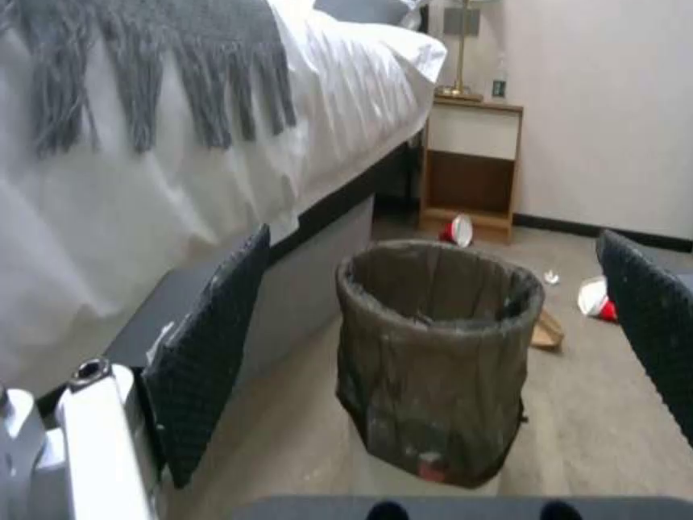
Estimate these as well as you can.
**Edge to edge, how wide is the trash can seen at (x=412, y=289)? Tell me briefly.**
Measured across, the trash can seen at (x=412, y=289) comes to 8.3 inches.

**Please report the distance between the lens and the trash can seen at (x=412, y=289). Tell me briefly.**
The camera is separated from the trash can seen at (x=412, y=289) by 23.4 inches.

